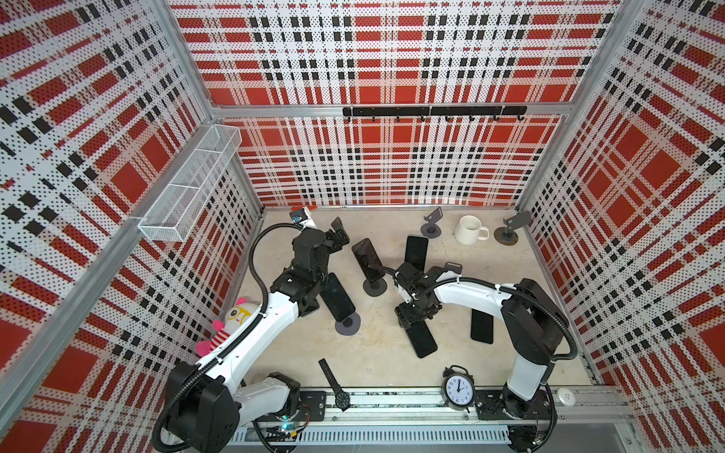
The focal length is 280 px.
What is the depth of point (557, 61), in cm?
81.9
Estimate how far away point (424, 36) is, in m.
0.765
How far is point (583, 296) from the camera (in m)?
0.912
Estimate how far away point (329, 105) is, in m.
0.914
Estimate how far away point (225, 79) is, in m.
0.850
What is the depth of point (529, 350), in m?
0.487
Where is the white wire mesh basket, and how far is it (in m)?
(171, 217), 0.694 m
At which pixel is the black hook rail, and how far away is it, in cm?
(495, 111), 89.7 cm
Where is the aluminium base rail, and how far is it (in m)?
(321, 416), 0.731 m
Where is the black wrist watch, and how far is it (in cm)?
(342, 399), 75.6 cm
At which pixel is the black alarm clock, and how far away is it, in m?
(457, 387), 0.753 m
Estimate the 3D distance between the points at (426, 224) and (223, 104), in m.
0.822
